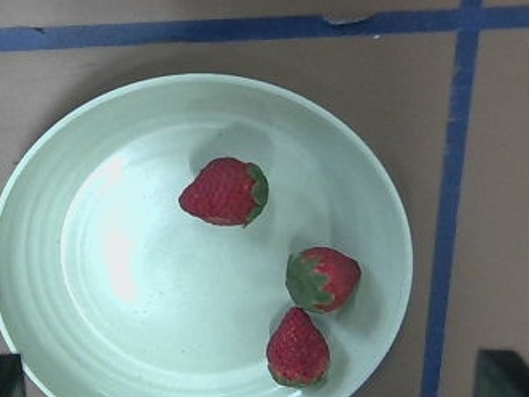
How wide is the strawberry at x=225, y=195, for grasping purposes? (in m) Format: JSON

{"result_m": 0.031}

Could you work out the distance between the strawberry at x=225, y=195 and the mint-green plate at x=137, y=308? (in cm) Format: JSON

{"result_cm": 9.2}

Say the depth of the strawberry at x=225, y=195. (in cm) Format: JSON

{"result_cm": 31.4}

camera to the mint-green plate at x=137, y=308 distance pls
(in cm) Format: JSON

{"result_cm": 37.3}

